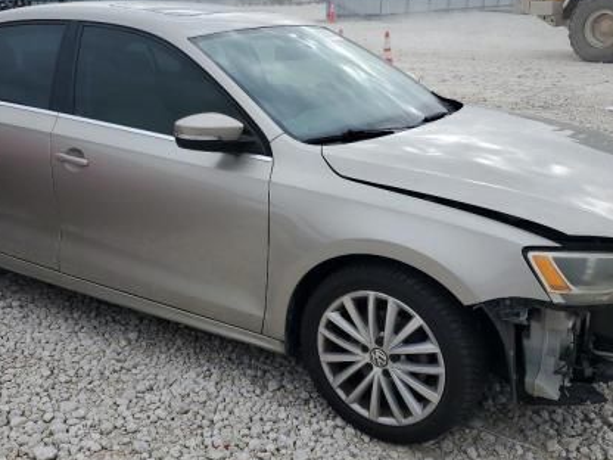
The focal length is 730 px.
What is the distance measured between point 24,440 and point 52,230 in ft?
3.50

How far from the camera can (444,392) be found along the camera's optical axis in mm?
2685

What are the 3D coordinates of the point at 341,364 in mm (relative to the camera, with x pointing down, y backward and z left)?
(535, -2917, -135)

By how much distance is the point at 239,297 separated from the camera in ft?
9.95

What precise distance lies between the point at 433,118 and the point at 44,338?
2.24 metres

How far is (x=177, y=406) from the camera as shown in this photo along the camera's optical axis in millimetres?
3128

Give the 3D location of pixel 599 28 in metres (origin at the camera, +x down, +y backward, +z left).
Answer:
(-4.03, -14.96, -5.83)

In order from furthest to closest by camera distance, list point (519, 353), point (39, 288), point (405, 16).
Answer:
point (405, 16) → point (39, 288) → point (519, 353)

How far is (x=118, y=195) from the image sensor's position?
10.6ft

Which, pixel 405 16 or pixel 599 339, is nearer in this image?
pixel 599 339

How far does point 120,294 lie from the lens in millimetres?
3392

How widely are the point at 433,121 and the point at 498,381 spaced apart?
3.96 feet

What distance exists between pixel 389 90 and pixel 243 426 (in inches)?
69.9

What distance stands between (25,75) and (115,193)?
0.95 meters

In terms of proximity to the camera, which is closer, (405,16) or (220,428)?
(220,428)

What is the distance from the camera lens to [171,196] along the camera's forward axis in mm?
3084

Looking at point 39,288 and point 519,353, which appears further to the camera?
point 39,288

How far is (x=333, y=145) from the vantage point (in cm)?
293

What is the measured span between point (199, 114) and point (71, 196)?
85 centimetres

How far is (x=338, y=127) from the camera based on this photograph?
3.12m

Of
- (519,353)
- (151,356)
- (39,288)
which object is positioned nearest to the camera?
(519,353)

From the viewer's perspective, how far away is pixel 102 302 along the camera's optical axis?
4.06m

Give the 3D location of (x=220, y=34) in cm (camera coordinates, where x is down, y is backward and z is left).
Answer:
(-91, -334, 40)
